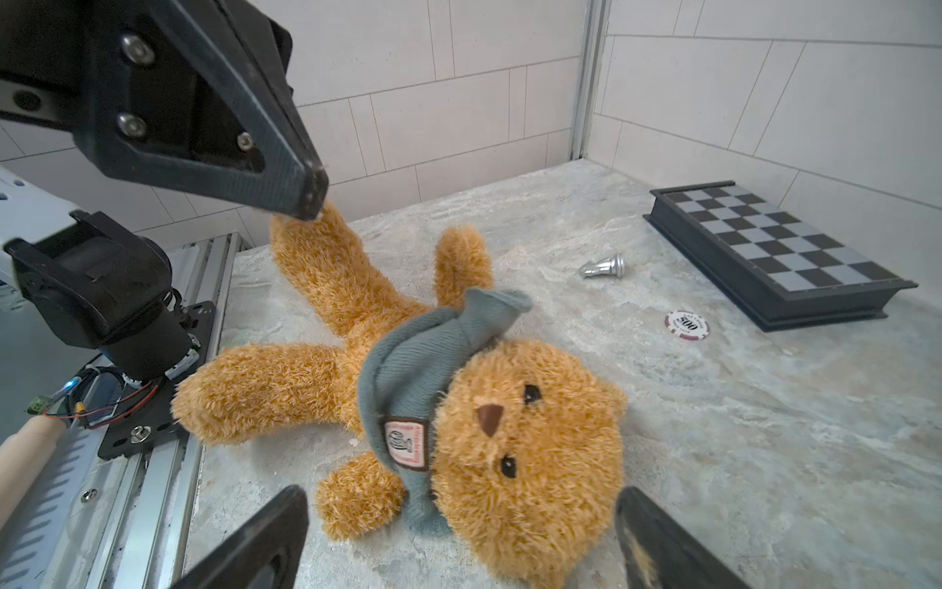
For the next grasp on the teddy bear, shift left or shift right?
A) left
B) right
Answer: B
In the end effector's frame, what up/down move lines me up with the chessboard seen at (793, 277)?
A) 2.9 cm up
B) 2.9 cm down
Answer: B
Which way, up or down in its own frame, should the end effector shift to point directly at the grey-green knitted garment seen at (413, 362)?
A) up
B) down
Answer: B
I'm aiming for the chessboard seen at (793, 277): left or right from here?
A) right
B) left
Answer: A
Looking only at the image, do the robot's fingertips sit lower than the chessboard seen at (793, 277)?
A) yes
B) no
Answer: A
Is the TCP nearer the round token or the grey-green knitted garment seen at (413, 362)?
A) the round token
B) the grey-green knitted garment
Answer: B
